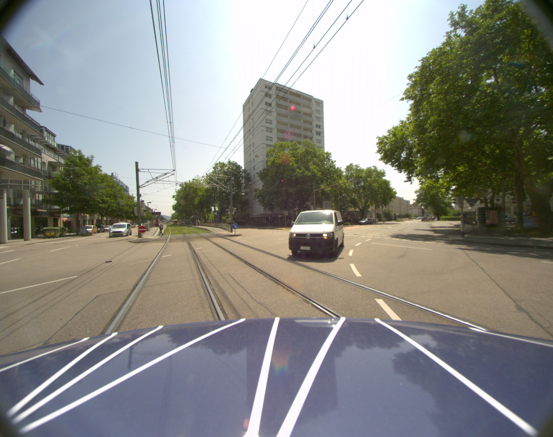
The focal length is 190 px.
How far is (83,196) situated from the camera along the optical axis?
97.3 feet

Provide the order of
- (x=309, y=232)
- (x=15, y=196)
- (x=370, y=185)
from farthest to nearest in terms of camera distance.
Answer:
(x=370, y=185) → (x=15, y=196) → (x=309, y=232)

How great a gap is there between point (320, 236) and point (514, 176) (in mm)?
28495

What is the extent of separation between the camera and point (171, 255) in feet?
32.4

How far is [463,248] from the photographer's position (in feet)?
33.0

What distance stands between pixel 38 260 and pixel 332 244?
15.0 m

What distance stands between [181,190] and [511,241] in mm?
82265

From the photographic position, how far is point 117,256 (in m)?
10.1

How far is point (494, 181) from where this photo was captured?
30852mm

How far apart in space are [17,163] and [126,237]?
11.7 meters

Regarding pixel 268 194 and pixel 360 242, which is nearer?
pixel 360 242

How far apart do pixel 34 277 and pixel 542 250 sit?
2146 centimetres

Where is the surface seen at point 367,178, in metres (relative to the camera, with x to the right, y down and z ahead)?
(26.52, -12.51, 57.26)

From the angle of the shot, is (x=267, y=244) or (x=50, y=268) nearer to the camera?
(x=50, y=268)

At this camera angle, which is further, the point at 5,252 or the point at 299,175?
the point at 299,175

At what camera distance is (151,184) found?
21.0 m

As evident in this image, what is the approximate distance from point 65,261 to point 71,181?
32.6 meters

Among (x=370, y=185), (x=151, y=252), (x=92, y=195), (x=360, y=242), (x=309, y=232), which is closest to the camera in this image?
(x=309, y=232)

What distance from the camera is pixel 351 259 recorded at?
7502 millimetres

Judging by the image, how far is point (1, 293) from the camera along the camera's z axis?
16.7 feet

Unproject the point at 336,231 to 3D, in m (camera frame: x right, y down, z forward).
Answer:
(2.51, 0.46, 8.21)

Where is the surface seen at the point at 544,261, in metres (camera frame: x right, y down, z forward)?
(9.41, 1.46, 6.86)

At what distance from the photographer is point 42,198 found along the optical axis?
3097 centimetres
